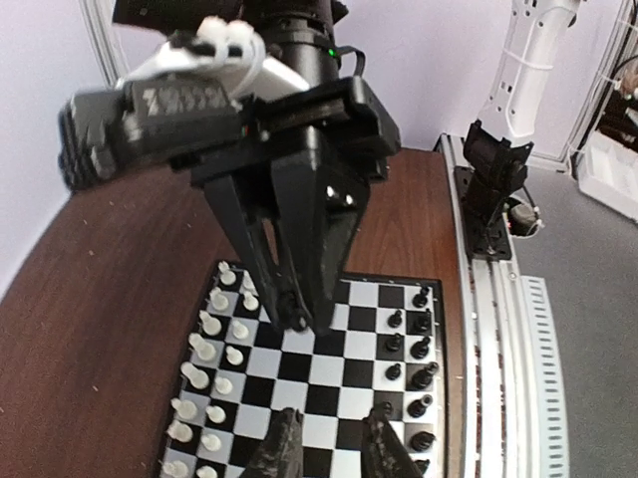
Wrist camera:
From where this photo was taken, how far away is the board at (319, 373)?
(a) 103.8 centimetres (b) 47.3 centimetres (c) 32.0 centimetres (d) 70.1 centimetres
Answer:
(c)
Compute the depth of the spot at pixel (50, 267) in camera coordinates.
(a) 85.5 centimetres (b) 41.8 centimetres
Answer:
(b)
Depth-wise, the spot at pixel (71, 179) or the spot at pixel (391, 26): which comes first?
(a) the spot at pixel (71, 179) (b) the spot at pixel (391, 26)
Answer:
(a)
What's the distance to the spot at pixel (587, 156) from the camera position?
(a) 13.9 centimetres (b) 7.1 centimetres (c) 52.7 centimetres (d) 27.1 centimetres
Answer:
(c)
